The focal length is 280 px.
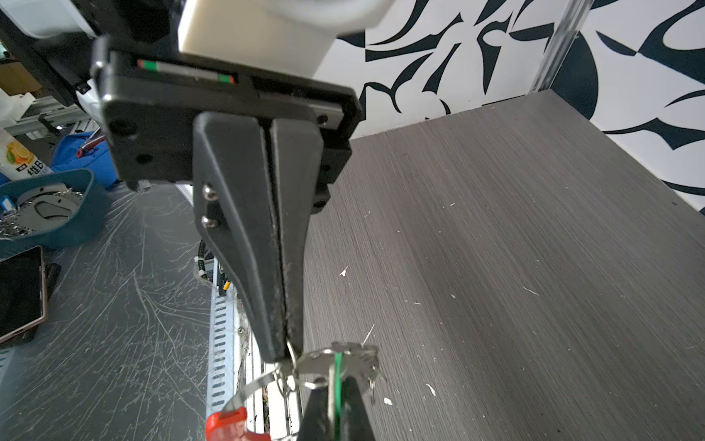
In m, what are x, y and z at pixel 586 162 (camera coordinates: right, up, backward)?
(0.467, 0.107, -0.596)

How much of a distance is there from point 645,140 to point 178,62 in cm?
81.8

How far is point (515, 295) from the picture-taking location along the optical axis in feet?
1.456

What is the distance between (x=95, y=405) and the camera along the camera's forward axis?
370 mm

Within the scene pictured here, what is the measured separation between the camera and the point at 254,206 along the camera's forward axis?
0.091 metres

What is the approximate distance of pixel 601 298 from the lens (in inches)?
17.16

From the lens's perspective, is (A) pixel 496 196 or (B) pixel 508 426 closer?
(B) pixel 508 426

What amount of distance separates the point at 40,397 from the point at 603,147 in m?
1.086

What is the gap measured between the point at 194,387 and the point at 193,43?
0.438m

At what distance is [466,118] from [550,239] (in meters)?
0.334

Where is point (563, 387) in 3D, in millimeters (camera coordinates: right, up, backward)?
(271, -202, -371)

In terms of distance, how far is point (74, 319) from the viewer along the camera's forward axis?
445mm

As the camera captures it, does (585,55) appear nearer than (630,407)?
No

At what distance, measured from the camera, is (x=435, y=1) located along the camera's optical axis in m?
0.588

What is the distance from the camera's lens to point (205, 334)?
0.423 metres

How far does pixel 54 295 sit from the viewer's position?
47.1 centimetres

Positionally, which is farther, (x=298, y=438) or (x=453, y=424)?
(x=453, y=424)

